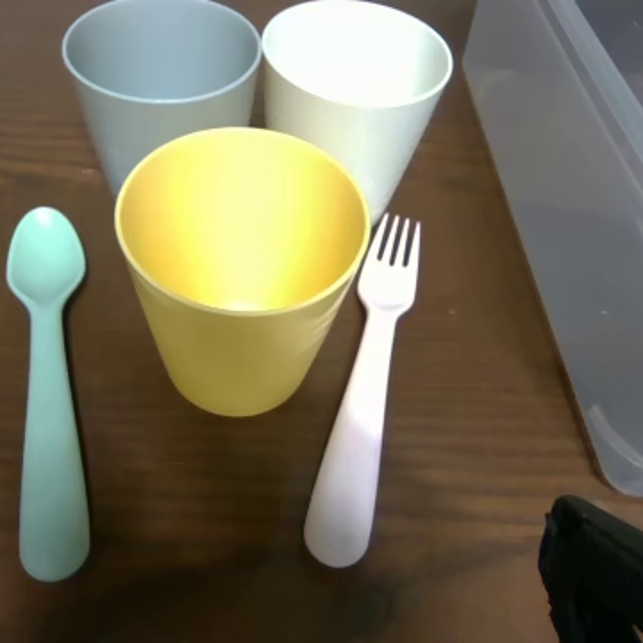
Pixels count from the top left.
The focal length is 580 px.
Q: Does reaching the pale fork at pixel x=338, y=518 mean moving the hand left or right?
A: right
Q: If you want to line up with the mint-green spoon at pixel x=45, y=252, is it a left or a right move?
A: left
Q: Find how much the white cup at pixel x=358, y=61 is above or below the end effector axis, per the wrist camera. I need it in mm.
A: 63 up
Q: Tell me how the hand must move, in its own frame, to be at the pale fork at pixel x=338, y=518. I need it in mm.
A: 29 right, 75 down, 78 forward
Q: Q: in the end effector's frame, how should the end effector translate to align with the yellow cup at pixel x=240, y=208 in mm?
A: 6 left, 18 up
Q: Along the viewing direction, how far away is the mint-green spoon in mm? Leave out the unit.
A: 250
